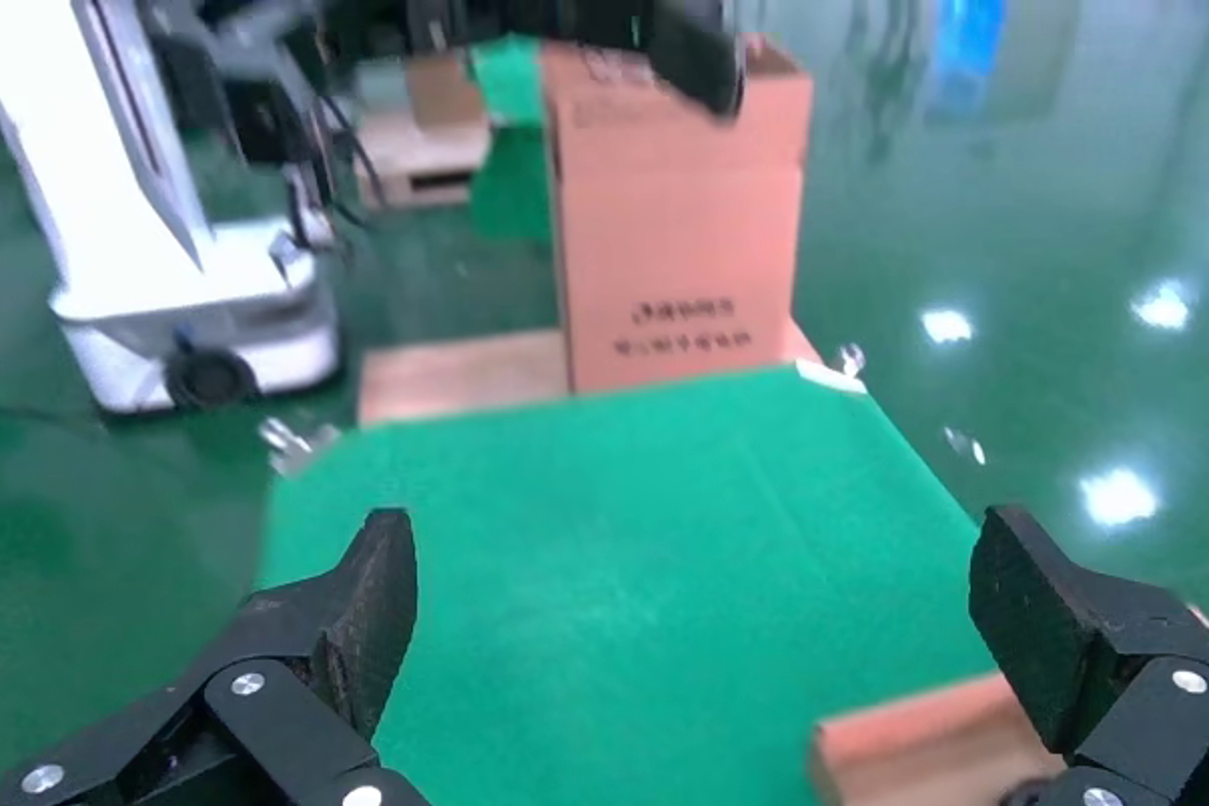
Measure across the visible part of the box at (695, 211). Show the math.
Physical span ≈ 41.6 cm
Edges: (555, 221), (801, 204)
Span in pixels = √((801 - 555)² + (221 - 204)²) = 247 px
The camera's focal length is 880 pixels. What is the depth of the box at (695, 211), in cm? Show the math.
Depth = focal length · physical span / span in pixels = 880 · 41.6 / 247 = 148.2 cm
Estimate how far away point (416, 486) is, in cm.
80.1
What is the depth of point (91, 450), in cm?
202.7
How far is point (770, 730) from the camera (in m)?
0.59
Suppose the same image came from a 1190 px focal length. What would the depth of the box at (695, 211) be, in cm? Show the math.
Depth = focal length · physical span / span in pixels = 1190 · 41.6 / 247 = 200.4 cm
